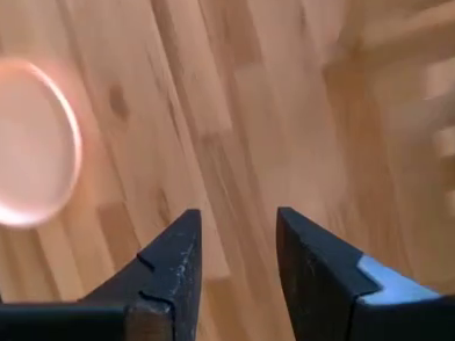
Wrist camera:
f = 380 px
Along the tool axis, the peach plate at (x=12, y=142) sits beyond the tool tip by 31.6 centimetres.
In the photo, the peach plate at (x=12, y=142) is found to the left of the gripper.
